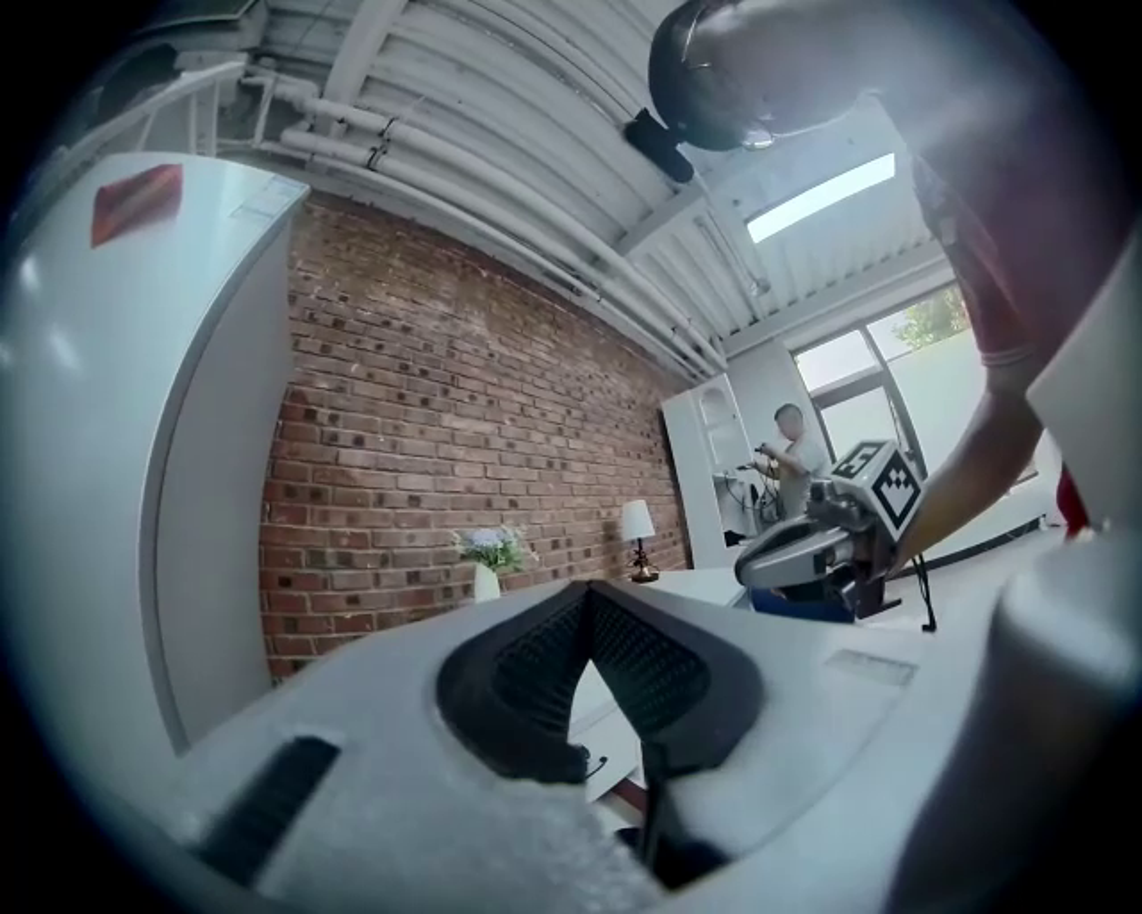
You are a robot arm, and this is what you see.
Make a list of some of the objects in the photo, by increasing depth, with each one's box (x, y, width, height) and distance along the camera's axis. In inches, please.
1. white flower vase: [473, 562, 28, 41]; 26.7 in
2. table lamp: [621, 500, 37, 84]; 47.4 in
3. white cabinet: [662, 375, 93, 193]; 69.8 in

